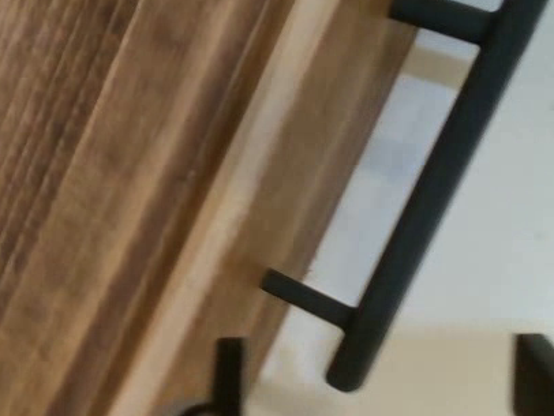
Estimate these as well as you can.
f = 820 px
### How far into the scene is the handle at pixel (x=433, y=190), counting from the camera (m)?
around 0.32 meters

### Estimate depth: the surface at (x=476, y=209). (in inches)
around 15 inches

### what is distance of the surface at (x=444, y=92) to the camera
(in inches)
around 16 inches

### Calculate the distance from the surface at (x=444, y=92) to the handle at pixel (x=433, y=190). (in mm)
around 91 millimeters

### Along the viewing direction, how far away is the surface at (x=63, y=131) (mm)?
around 302 millimeters

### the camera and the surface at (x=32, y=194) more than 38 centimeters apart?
no

